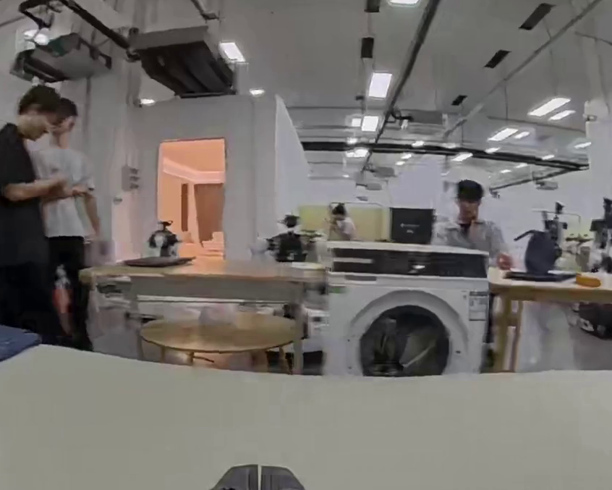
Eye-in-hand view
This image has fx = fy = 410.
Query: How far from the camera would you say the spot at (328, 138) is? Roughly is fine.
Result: ~9.0 m
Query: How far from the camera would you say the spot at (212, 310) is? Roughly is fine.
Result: ~2.0 m
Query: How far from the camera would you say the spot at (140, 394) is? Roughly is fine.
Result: ~0.7 m
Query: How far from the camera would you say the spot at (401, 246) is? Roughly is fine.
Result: ~1.5 m
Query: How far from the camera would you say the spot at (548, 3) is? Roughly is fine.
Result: ~6.0 m
